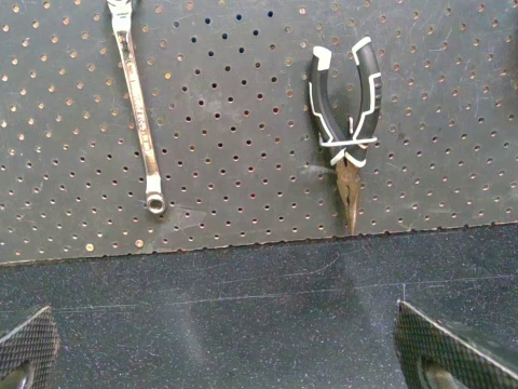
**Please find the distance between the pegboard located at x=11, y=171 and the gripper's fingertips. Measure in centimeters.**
I'd put it at 31.3 cm.

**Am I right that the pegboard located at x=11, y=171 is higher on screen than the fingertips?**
Yes.

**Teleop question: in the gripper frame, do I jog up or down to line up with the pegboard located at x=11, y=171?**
You'd move down.

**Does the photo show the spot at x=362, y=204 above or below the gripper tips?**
In the photo, the spot at x=362, y=204 is above the gripper tips.

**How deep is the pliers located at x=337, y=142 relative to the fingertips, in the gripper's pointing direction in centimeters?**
Estimated 23.5 cm.

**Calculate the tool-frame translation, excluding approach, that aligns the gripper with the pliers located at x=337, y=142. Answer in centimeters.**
You'd move 9.3 cm to the right and 2.2 cm down.

